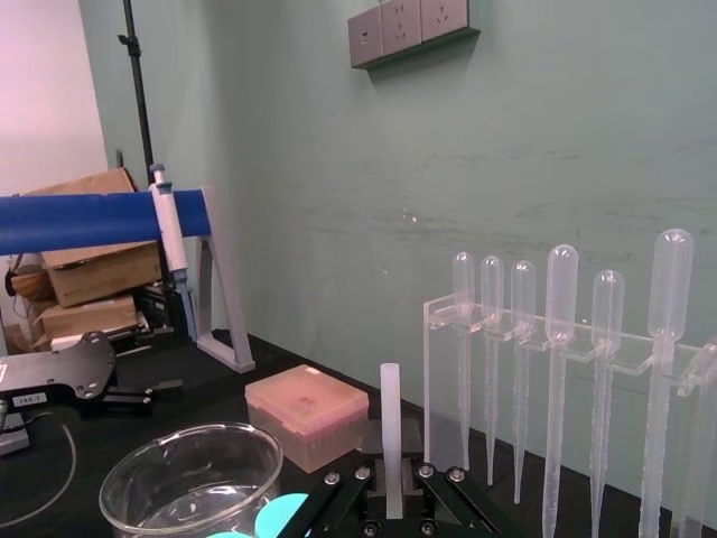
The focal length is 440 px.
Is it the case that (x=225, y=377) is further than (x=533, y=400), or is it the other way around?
(x=533, y=400)

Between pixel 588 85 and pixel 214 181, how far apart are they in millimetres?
1143

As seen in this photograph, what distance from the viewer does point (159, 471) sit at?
270 mm

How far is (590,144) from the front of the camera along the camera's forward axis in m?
0.584

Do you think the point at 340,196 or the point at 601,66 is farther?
the point at 340,196

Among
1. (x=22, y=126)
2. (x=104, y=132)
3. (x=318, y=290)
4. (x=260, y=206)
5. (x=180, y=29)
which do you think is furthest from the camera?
(x=104, y=132)

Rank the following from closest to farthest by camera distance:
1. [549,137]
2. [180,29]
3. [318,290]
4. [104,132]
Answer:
[549,137] → [318,290] → [180,29] → [104,132]

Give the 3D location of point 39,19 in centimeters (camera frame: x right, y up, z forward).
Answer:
(-150.2, 119.3, 203.8)

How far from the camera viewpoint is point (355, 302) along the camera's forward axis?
100.7cm

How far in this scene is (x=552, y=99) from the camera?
0.609 metres

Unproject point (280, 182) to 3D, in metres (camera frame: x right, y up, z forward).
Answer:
(-0.212, 0.243, 1.139)

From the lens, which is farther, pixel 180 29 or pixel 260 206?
pixel 180 29

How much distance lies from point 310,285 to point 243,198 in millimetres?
376

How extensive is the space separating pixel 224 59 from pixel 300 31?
1.210 feet

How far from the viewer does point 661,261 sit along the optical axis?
200 mm

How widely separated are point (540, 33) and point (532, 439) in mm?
601

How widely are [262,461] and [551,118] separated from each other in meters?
0.579

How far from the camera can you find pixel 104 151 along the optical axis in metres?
2.281

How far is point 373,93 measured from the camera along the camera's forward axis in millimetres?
848

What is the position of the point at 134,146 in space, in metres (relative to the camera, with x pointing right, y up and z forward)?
(-1.015, 0.579, 1.951)

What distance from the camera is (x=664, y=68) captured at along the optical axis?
0.511 meters

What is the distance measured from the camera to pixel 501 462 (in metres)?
0.421

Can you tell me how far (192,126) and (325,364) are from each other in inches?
36.47
